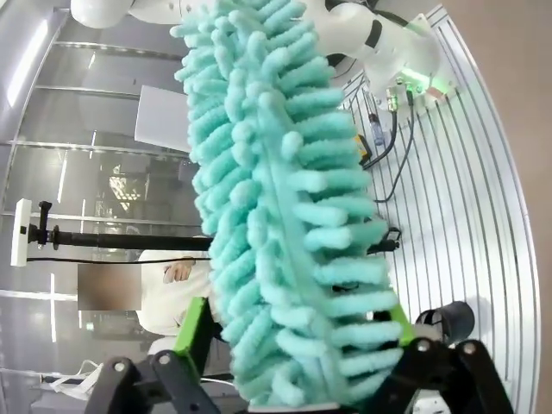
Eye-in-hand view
Of the spot at pixel (134, 51) and the spot at pixel (481, 265), which has the smaller depth?
spot at pixel (481, 265)
Let me check the distance from the spot at pixel (471, 318) to the spot at pixel (336, 15). [metres]
0.61
distance from camera to the spot at pixel (336, 15)? [metres]
0.47
How far away from the viewer does the spot at pixel (471, 318) sit? [metres]
0.47
From the camera's point of view, is the spot at pixel (105, 145) or the spot at pixel (461, 166) farther away?
spot at pixel (105, 145)
